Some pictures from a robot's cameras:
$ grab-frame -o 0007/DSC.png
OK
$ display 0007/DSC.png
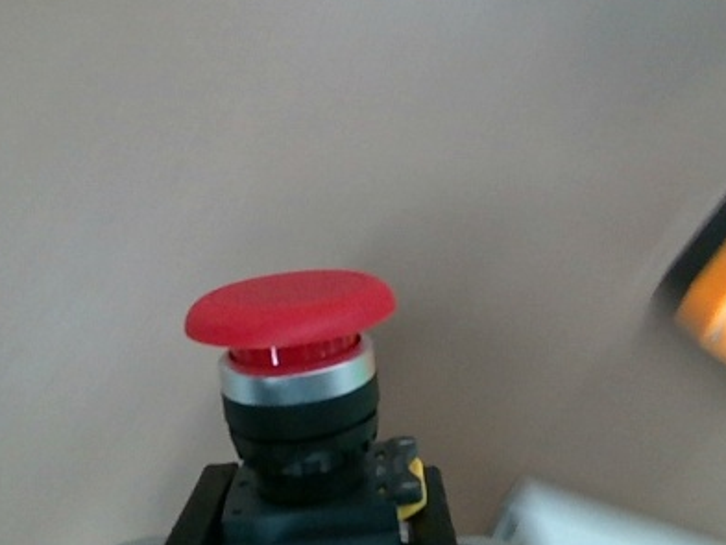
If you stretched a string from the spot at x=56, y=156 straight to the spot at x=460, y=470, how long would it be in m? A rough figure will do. My estimate is 0.28 meters.
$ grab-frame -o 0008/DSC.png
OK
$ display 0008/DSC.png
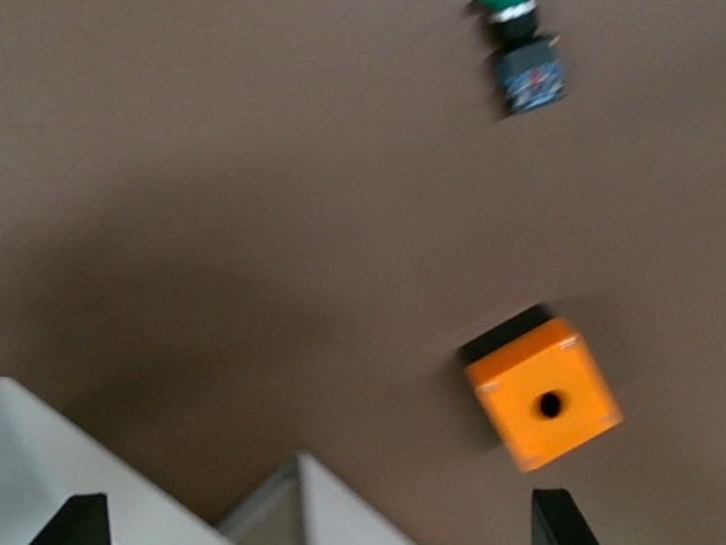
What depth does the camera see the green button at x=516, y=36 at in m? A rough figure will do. Approximately 0.45 meters.
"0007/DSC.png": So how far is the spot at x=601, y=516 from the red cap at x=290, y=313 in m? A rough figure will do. Roughly 0.35 meters.
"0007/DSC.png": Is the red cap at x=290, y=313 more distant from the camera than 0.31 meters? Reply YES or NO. NO.
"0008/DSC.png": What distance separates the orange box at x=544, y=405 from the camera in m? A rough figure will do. The orange box at x=544, y=405 sits about 0.50 meters away.
